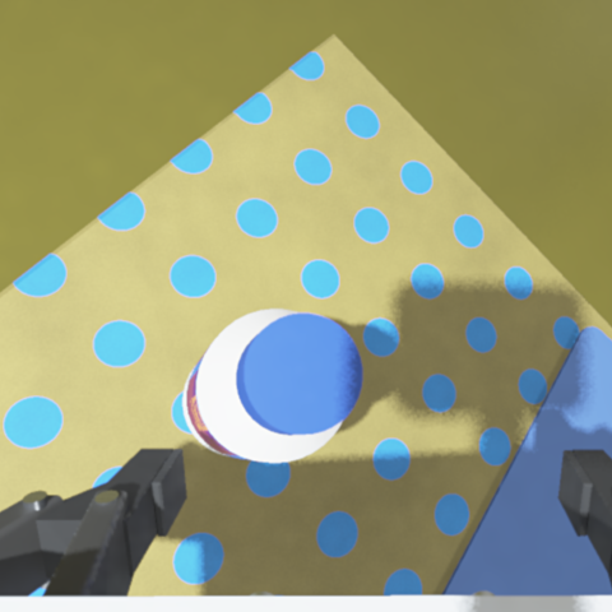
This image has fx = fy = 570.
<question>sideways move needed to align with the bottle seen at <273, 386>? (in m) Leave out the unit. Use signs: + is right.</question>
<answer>-0.024</answer>
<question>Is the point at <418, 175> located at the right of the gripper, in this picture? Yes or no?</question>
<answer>Yes.</answer>
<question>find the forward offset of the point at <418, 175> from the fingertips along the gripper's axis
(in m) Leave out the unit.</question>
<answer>0.153</answer>
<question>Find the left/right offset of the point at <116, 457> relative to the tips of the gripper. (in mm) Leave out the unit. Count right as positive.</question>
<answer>-91</answer>
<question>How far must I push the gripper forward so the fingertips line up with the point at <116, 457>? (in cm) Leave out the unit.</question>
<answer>4.8</answer>
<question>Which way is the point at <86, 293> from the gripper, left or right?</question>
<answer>left</answer>
